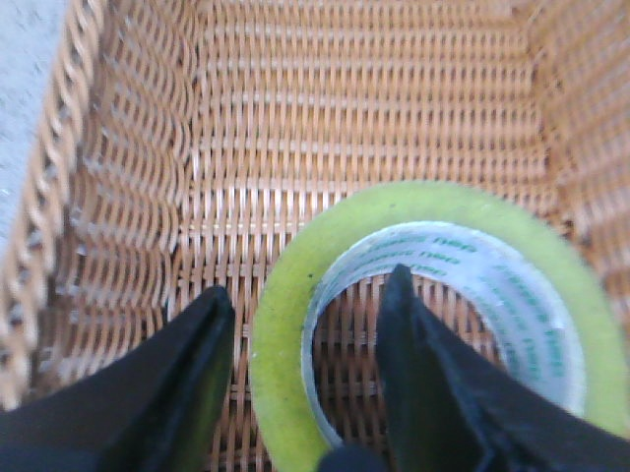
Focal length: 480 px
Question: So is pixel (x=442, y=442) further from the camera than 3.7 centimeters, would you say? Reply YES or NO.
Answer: YES

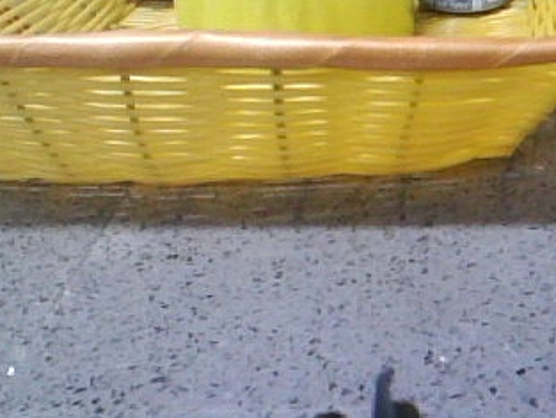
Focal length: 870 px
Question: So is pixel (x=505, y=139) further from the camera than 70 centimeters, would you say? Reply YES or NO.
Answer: NO

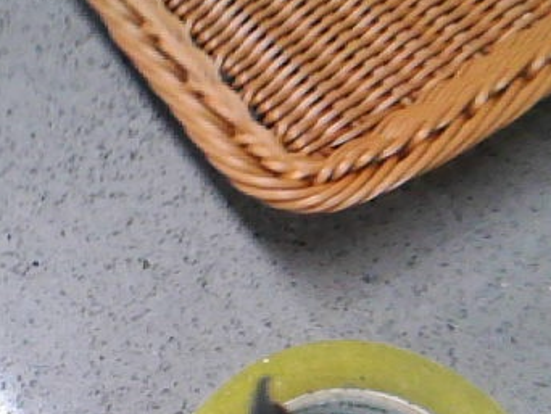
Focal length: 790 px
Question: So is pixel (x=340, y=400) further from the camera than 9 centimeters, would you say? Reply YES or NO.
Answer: YES

